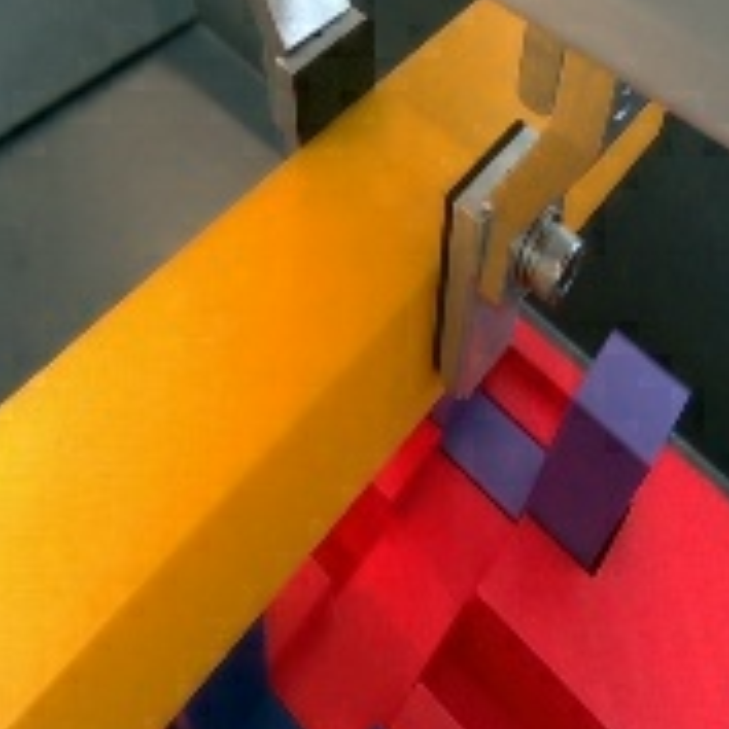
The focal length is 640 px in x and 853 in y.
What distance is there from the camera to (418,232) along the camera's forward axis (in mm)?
122

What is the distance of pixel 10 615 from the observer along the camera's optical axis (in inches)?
3.25

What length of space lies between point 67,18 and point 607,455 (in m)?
0.393

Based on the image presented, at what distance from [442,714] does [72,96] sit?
379 millimetres

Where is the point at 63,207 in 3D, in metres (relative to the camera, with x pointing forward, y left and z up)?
(0.381, 0.177, 0.069)

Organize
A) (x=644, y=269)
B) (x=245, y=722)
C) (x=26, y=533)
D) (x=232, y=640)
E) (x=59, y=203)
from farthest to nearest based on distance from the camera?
1. (x=59, y=203)
2. (x=644, y=269)
3. (x=245, y=722)
4. (x=232, y=640)
5. (x=26, y=533)

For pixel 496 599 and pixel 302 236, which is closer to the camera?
pixel 302 236

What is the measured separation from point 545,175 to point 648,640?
0.176 meters

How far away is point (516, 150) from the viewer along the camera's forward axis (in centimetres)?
11.5

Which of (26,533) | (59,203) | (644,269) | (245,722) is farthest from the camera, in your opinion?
(59,203)

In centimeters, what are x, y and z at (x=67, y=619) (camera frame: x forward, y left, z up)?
(8.3, 3.9, -2.5)

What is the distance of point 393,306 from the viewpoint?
0.113m

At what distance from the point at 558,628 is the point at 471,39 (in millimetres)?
156

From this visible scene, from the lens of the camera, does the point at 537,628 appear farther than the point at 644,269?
No

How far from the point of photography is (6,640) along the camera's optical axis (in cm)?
8.1

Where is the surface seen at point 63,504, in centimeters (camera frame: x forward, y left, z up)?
(9.0, 4.3, -1.5)

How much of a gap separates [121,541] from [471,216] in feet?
0.214

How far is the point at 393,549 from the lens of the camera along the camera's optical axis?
0.816ft

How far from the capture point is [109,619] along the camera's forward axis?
0.084 m

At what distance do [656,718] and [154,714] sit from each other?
183 millimetres

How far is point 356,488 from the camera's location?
127 mm

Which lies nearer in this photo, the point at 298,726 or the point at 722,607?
the point at 298,726

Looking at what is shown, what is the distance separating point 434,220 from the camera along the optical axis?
124 mm
